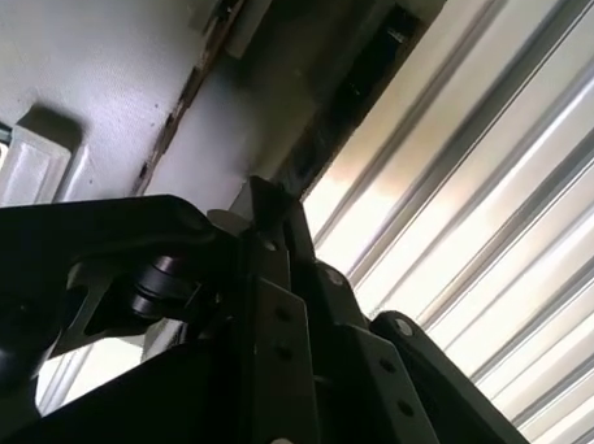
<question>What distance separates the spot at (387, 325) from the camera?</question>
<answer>Approximately 114 mm</answer>
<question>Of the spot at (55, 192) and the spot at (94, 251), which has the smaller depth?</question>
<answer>The spot at (94, 251)</answer>
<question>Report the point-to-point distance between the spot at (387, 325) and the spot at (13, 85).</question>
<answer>Approximately 124 mm</answer>
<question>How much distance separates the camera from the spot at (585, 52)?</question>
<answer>Approximately 164 mm</answer>
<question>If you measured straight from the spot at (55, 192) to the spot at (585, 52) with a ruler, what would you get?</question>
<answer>Approximately 169 mm</answer>
